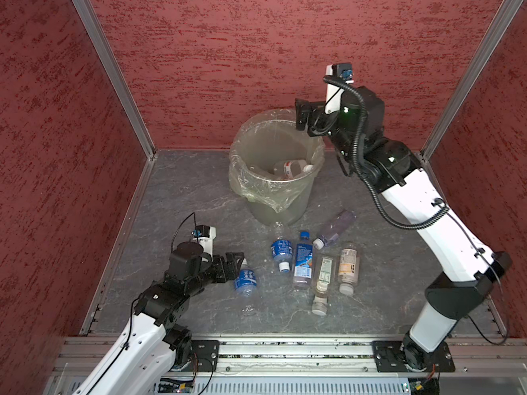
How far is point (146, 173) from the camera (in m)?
1.221
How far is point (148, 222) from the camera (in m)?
1.028
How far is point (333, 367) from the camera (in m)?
0.746
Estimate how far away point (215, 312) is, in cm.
83.6
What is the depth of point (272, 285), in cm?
88.0
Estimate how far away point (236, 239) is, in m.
0.983
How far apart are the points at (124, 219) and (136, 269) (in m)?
0.256
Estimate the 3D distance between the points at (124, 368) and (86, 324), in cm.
51.2
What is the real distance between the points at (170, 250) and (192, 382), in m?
0.381
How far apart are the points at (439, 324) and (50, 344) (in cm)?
91.4
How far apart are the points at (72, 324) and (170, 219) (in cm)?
39.6
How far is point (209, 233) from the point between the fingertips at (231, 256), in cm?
11.6
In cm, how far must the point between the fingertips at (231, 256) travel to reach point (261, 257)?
14.9
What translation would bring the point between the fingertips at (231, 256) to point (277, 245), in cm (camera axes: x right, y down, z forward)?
13.0, -1.2, 8.4
